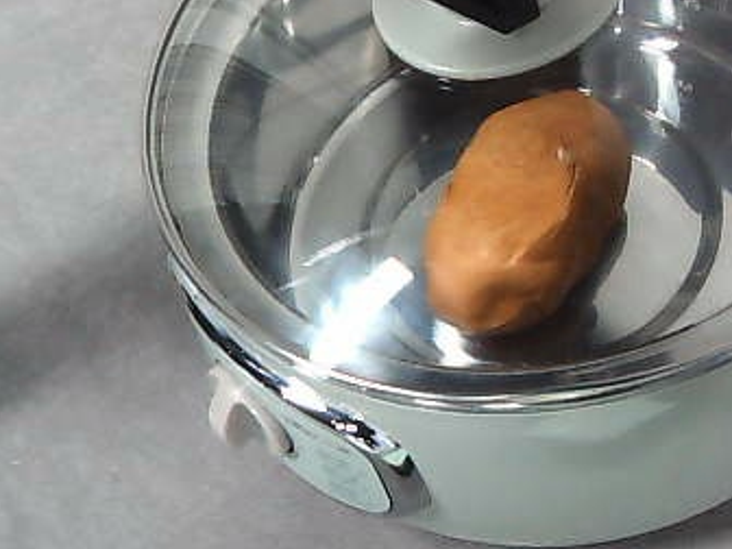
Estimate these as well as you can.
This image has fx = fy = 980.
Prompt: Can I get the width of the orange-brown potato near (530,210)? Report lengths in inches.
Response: approximately 2.2 inches

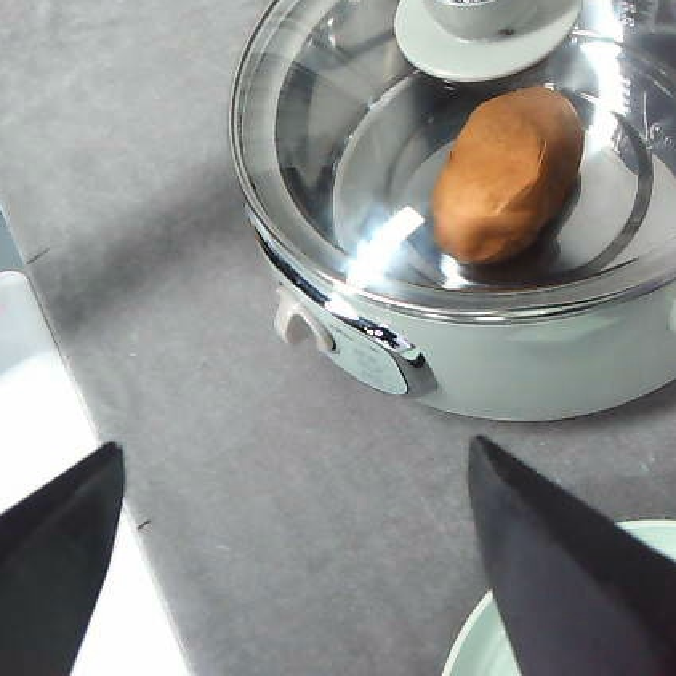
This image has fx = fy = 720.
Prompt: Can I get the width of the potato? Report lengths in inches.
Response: approximately 2.3 inches

